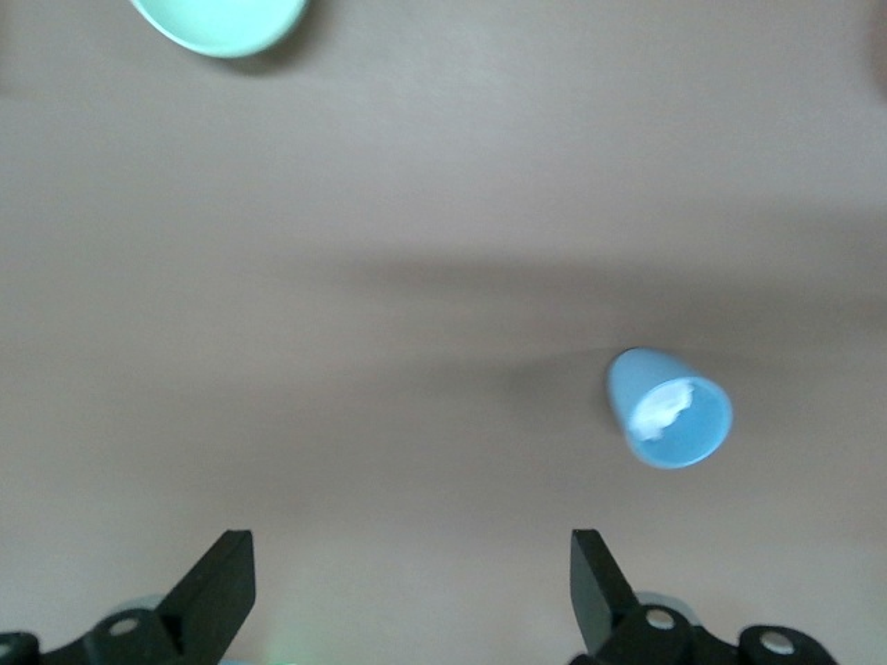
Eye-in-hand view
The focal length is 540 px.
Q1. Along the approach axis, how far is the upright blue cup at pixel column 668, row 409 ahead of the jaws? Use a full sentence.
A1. Along the tool axis, the upright blue cup at pixel column 668, row 409 sits beyond the tool tip by 13.0 in.

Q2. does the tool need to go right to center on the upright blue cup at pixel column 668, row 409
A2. Yes

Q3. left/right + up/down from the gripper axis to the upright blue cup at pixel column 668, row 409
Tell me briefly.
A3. Move 8.4 in right and 1.3 in down.

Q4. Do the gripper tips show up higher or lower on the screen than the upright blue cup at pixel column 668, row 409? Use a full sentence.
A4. The gripper tips are lower in the image.

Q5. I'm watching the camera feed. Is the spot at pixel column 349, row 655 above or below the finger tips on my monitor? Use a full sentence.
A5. The spot at pixel column 349, row 655 appears below the finger tips in the image.

